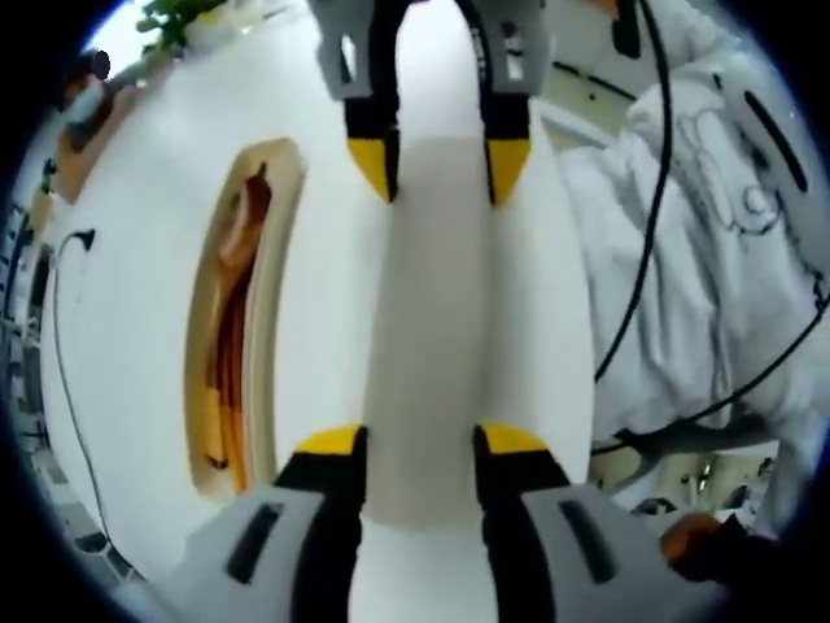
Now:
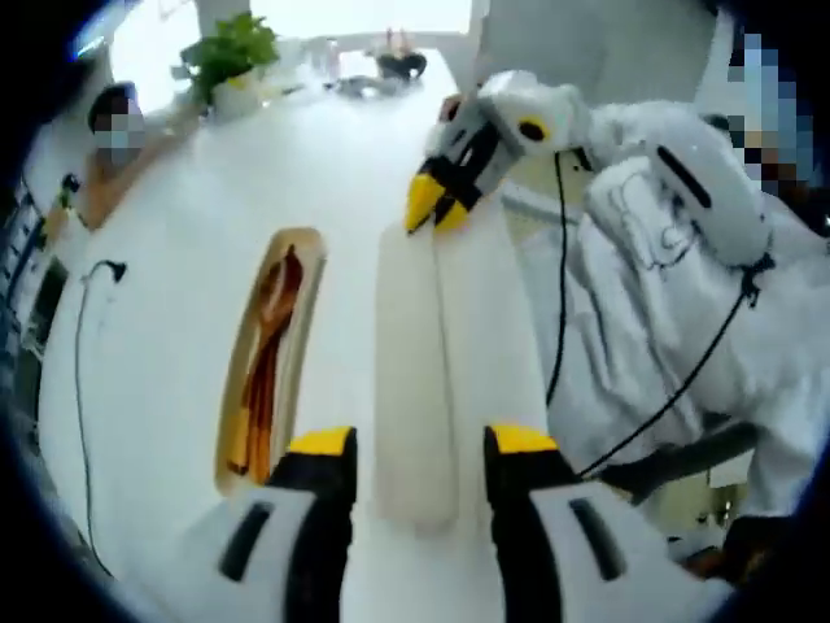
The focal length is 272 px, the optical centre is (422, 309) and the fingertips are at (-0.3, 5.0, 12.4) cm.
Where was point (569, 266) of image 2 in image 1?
[620, 200]
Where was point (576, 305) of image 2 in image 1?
[628, 251]
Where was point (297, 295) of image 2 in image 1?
[264, 224]
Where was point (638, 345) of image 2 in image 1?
[700, 318]
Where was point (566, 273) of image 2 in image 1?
[616, 207]
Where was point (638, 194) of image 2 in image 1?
[715, 134]
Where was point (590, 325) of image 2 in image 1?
[647, 280]
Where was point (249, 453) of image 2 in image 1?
[225, 443]
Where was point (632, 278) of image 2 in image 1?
[700, 233]
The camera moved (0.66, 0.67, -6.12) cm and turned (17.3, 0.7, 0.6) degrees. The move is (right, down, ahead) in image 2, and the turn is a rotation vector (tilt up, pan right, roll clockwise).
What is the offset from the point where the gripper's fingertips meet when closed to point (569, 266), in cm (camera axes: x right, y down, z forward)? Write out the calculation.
Match in image 1: (620, 200)
Lens distortion: too large to triangulate
Estimated depth ≈ 23.8 cm
Right of the camera ≈ 14.6 cm
Down from the camera ≈ -4.2 cm
Offset = (right, down, depth) - fingertips = (14.6, -4.2, 23.8) - (-0.3, 5.0, 12.4) = (14.9, -9.2, 11.4) cm
If I closed now, would that point be between the fingertips? no
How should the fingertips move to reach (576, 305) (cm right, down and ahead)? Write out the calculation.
Match in image 1: (628, 251)
Lens distortion: too large to triangulate
Estimated depth ≈ 21.3 cm
Right of the camera ≈ 13.7 cm
Down from the camera ≈ -0.3 cm
Offset = (right, down, depth) - fingertips = (13.7, -0.3, 21.3) - (-0.3, 5.0, 12.4) = (14.0, -5.3, 8.9) cm
If I closed now, would that point be between the fingertips? no
